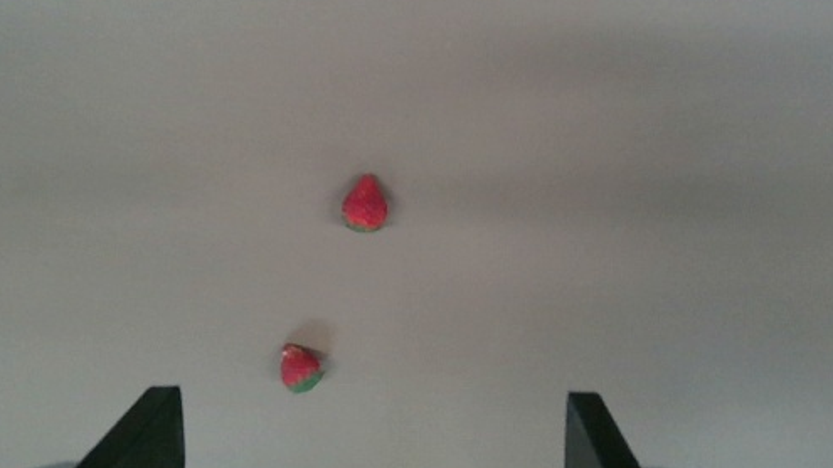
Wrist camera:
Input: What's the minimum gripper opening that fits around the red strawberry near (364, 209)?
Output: 2.9 centimetres
